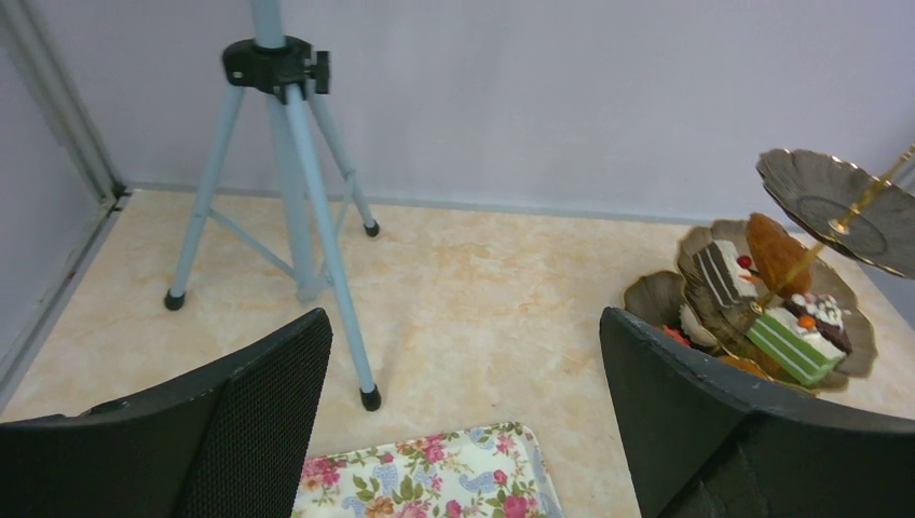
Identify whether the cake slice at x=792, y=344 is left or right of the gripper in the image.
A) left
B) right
B

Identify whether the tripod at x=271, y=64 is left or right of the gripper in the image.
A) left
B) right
A

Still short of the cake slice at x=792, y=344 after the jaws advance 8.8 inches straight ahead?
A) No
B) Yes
A

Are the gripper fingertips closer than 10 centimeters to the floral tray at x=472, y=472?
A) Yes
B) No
B

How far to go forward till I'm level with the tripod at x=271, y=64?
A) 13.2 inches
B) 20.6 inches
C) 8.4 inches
C

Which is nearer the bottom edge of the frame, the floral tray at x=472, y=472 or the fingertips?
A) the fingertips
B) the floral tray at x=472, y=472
B

